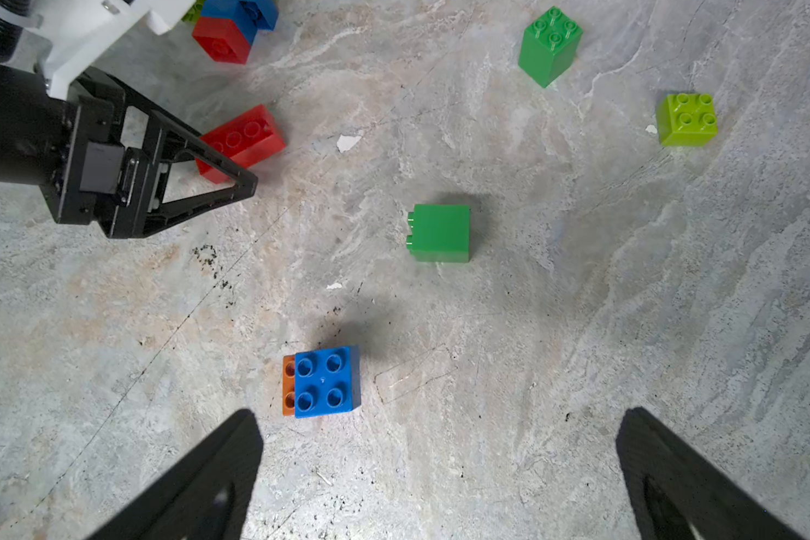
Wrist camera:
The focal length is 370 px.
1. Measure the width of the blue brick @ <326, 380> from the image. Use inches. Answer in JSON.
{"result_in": 1.4}
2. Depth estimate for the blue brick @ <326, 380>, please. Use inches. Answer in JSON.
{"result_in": 8.0}
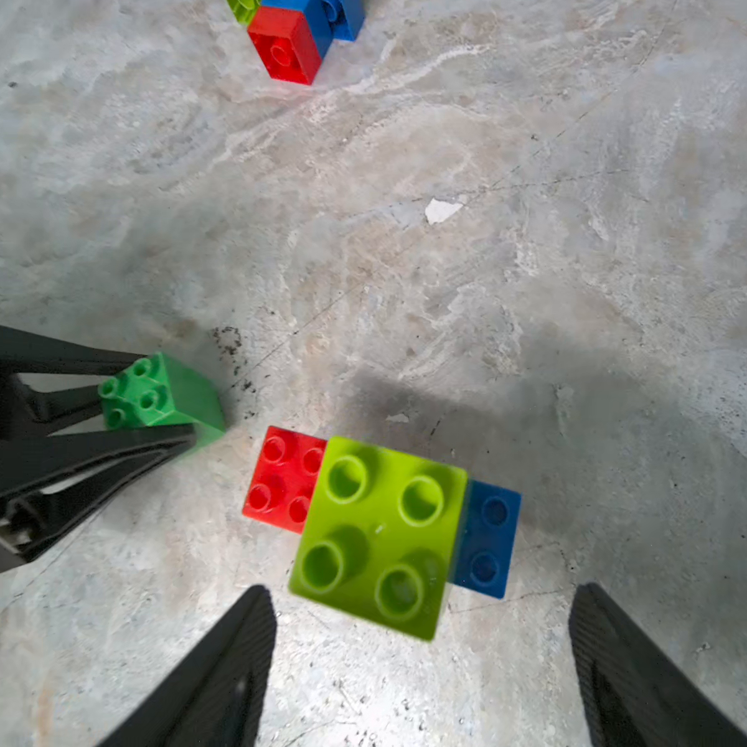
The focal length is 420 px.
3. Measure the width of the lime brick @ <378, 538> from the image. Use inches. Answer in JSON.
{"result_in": 1.2}
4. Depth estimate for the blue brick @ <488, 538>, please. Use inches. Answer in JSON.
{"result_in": 5.5}
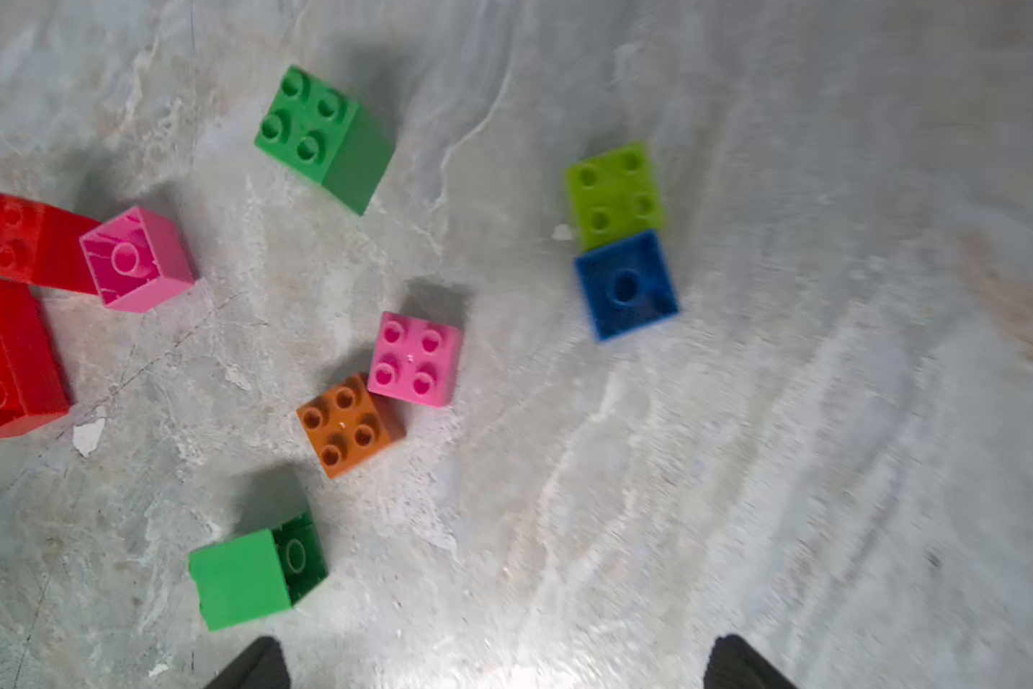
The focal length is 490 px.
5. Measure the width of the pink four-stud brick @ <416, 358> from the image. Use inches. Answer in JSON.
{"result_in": 1.4}
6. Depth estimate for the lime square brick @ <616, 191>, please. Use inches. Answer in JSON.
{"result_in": 7.4}
